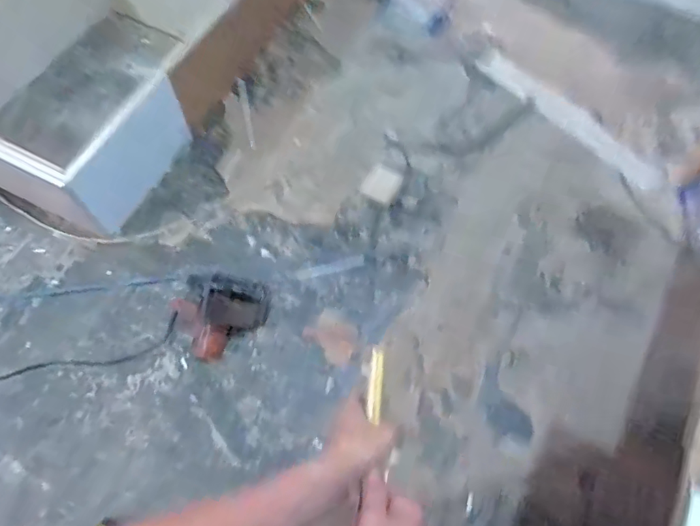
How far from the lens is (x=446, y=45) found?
89.40 inches

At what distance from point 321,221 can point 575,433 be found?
3.289 ft

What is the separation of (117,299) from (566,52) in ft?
6.470

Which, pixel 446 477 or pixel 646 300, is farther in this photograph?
pixel 646 300

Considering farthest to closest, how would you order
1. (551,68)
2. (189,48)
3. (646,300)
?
(551,68) → (189,48) → (646,300)

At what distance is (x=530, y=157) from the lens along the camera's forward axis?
179.1cm

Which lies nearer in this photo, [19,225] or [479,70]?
[19,225]

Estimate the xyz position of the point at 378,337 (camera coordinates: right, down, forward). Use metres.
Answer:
(0.088, 0.226, 1.508)

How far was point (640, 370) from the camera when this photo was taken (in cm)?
139.7

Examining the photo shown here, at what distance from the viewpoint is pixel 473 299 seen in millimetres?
1558

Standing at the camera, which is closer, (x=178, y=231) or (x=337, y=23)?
(x=178, y=231)

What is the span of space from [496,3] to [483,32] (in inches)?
4.88

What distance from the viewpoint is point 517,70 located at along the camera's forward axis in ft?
7.146

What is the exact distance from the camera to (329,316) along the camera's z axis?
152.8 centimetres

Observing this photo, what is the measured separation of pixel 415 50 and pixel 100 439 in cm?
200.5

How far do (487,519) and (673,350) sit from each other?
0.686 metres

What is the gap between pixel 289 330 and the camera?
1.489m

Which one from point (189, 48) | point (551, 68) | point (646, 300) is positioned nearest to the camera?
point (646, 300)

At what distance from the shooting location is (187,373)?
143.8 centimetres

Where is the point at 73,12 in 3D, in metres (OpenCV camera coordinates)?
(-1.046, -0.948, 1.884)

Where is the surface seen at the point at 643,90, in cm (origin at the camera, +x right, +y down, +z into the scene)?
(112.4, -65.9, 190.6)

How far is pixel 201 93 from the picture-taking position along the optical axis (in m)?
1.770

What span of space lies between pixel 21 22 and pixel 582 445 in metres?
2.326
